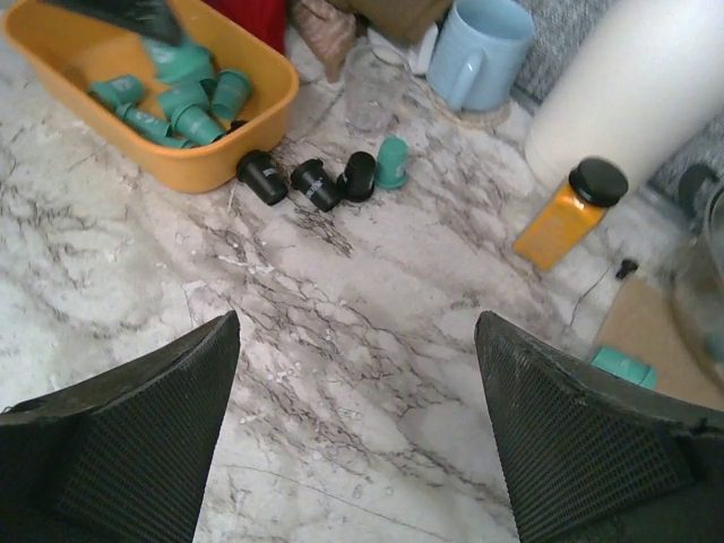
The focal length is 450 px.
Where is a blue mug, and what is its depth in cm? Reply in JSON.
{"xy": [464, 82], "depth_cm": 44.4}
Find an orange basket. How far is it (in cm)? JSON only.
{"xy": [74, 51], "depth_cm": 44.0}
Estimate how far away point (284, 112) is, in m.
0.401
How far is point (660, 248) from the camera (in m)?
0.465
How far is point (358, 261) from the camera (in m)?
0.392
